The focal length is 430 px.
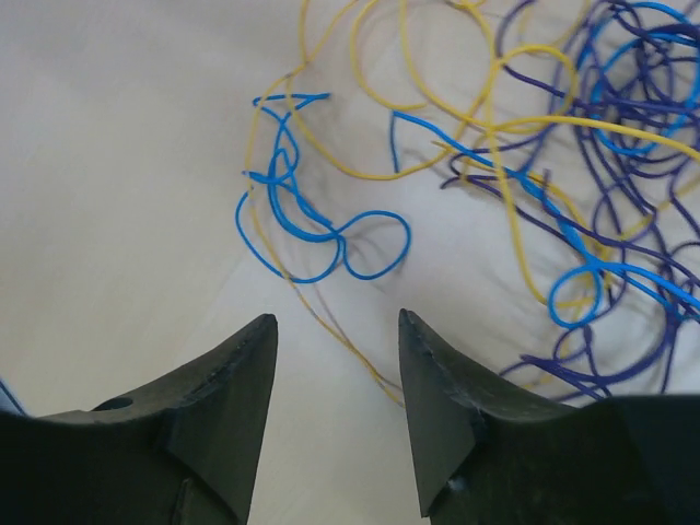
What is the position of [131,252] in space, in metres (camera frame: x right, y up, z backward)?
(-0.133, 0.008, -0.259)

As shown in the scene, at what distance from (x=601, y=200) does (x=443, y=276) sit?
0.073 meters

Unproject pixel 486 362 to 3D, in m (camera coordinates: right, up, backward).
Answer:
(0.060, -0.043, -0.192)

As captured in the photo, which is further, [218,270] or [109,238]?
[109,238]

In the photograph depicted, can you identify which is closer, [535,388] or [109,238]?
[535,388]

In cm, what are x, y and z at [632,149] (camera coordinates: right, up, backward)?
(11.5, 4.8, -17.5)

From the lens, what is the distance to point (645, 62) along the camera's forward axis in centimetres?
17.7

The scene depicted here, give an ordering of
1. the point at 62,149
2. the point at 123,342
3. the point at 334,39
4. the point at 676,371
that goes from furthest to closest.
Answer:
the point at 62,149 > the point at 123,342 > the point at 334,39 > the point at 676,371

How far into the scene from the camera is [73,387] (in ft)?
0.880

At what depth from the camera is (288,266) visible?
0.739 feet

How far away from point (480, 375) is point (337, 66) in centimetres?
18.7

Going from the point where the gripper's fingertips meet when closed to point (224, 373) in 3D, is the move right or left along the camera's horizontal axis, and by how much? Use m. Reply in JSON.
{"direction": "left", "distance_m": 0.021}

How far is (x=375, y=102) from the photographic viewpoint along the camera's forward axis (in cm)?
21.5

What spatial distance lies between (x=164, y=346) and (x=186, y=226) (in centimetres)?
7.0

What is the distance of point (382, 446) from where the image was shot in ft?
0.670

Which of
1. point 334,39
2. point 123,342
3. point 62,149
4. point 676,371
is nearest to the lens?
point 676,371

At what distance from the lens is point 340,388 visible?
0.212 m

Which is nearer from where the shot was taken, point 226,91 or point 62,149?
point 226,91

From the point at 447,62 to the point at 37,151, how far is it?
0.900 feet

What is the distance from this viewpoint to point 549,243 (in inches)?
7.30

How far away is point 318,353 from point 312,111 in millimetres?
126

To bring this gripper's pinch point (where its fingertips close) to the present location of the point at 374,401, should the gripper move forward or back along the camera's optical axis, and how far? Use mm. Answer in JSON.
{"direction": "forward", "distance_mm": 57}

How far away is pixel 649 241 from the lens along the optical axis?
174mm

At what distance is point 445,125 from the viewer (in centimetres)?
20.3

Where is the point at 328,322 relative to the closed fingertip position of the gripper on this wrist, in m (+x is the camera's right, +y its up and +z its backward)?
(-0.006, -0.009, -0.067)

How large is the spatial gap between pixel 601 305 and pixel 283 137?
172 mm

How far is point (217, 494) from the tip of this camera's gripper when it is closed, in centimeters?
7.5
